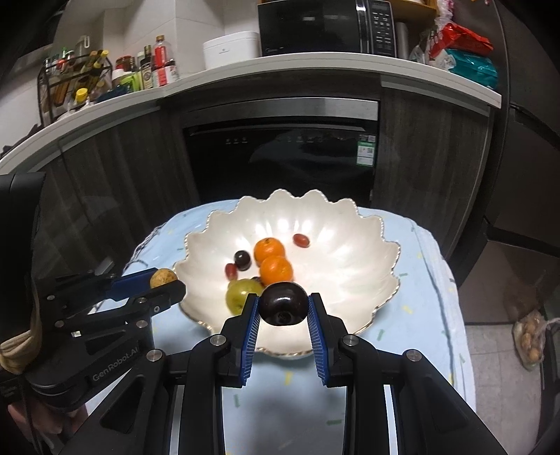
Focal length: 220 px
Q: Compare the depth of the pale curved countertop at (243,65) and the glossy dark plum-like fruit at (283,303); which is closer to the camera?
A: The glossy dark plum-like fruit
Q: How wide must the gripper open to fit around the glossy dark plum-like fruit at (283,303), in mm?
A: 27 millimetres
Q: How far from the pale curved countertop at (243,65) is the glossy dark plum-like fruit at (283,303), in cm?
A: 54.2 centimetres
